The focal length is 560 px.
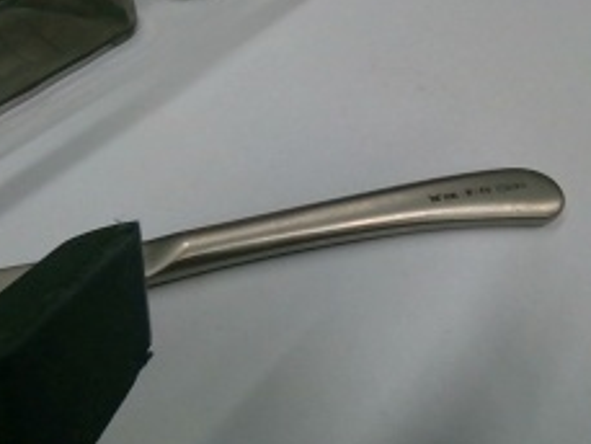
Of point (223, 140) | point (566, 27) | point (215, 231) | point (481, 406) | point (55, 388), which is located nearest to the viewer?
point (55, 388)

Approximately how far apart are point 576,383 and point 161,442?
0.097 meters

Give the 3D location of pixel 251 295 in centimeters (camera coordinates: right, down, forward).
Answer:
(-1.1, 1.9, 14.4)

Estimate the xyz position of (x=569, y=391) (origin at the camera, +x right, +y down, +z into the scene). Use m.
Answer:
(0.066, 0.041, 0.129)

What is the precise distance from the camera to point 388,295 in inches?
5.65

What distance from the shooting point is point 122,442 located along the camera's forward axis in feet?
0.408

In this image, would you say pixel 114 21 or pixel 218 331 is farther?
pixel 114 21

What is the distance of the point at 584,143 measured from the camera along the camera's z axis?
17.4 centimetres

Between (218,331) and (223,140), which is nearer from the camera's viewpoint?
(218,331)

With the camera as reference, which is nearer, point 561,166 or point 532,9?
point 561,166

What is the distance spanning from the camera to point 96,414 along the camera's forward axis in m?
0.078

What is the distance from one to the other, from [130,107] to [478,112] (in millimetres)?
113

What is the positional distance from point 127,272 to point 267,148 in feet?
0.303

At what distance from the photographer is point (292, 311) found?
0.463 ft

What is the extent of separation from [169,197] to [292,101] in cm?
5.2

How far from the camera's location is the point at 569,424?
4.92 inches

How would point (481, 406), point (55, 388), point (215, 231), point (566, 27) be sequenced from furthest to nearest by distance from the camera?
1. point (566, 27)
2. point (215, 231)
3. point (481, 406)
4. point (55, 388)

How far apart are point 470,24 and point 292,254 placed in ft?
0.399

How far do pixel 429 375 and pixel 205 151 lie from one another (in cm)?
9.1

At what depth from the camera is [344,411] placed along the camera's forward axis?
0.127m

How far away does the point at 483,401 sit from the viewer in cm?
12.8

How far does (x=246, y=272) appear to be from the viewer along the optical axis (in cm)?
14.7

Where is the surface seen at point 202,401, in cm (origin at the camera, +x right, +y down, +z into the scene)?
(-2.1, 4.0, 12.9)
